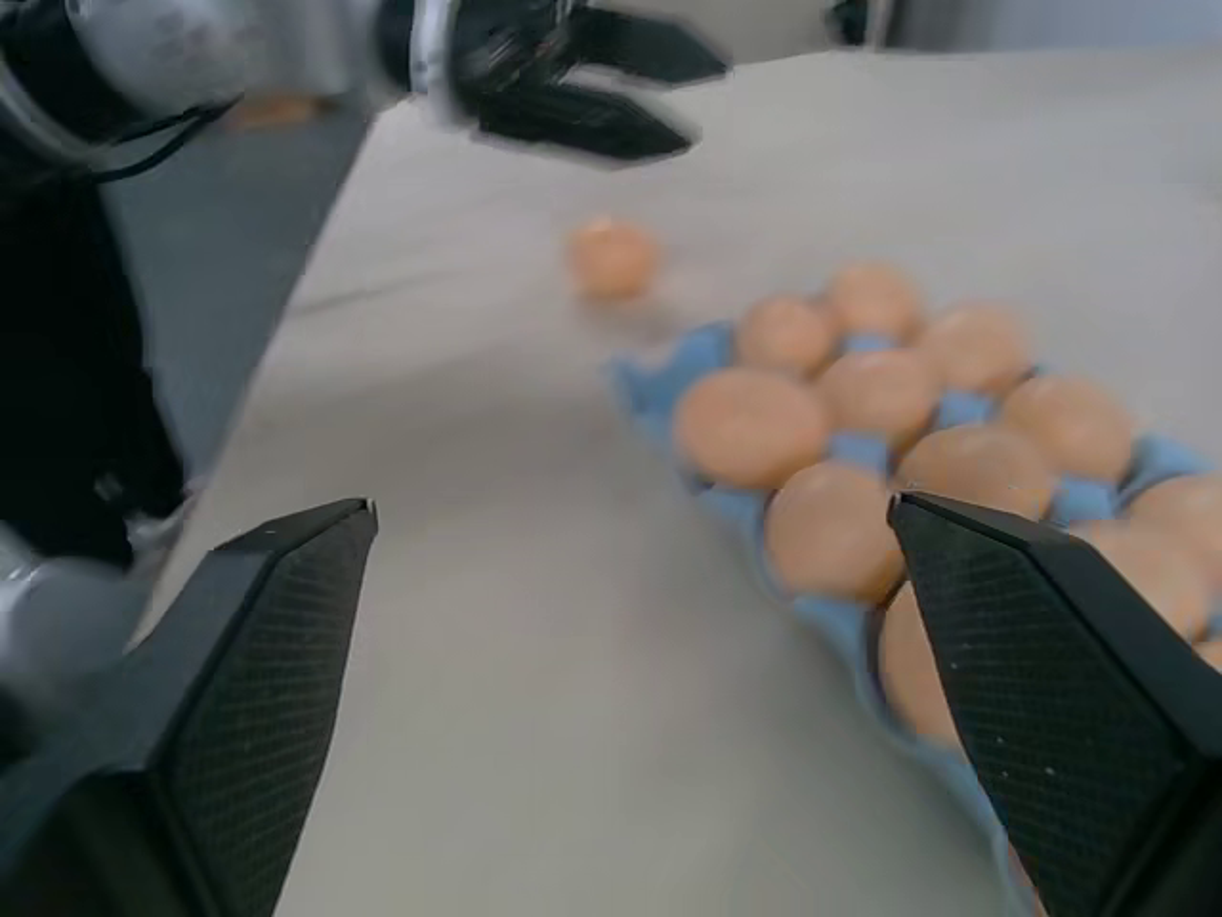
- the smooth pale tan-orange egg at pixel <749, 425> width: 49 mm
